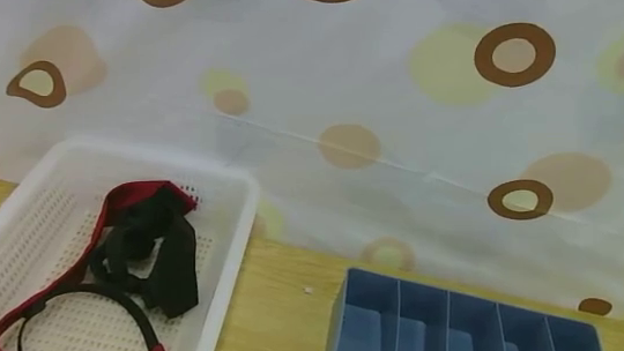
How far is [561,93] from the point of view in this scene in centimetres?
57.9

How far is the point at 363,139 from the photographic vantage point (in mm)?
668

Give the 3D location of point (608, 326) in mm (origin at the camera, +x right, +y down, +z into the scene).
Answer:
(403, 228, 786)

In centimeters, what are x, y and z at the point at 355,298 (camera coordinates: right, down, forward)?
(5.5, 17.3, 72.8)

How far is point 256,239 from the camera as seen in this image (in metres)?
0.791

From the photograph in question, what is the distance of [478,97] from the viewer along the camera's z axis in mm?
597

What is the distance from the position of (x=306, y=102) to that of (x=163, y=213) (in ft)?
0.818

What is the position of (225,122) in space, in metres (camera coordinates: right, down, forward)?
(-0.104, -0.071, 0.683)

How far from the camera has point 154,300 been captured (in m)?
0.648

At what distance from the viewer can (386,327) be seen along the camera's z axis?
70.7 cm

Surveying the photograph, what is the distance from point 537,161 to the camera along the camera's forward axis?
0.639 meters

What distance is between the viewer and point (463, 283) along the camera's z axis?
31.53 inches

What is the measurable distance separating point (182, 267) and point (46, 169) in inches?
8.22

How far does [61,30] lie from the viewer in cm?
58.1
